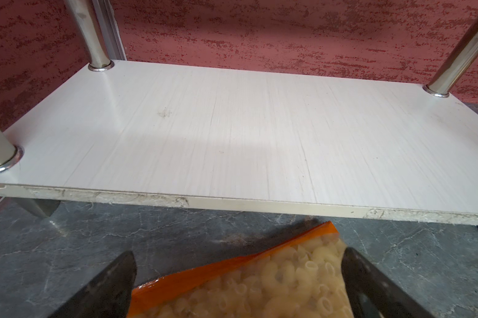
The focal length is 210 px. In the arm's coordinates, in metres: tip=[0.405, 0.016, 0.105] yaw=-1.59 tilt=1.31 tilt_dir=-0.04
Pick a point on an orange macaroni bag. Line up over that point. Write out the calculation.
Orange macaroni bag: at (280, 286)
Spot straight below the gripper: (230, 298)
Offset right in the image ≈ 0.032 m
Offset up in the image ≈ 0.006 m
Image right, in the arm's axes = (cos(yaw), sin(yaw)) = (cos(-1.59), sin(-1.59)) = (-0.019, -1.000)
Image up, in the arm's axes = (-sin(yaw), cos(yaw)) = (1.000, -0.019)
Move = offset right × image right + offset up × image up = 0.032 × (-0.019, -1.000) + 0.006 × (1.000, -0.019) = (0.005, -0.032) m
Goal = tip + move = (0.405, 0.016) + (0.005, -0.032) = (0.410, -0.016) m
Length of the move = √(0.005² + (-0.032)²) = 0.032 m
Already lined up (within 0.02 m)? 0.032 ≥ 0.02, so no
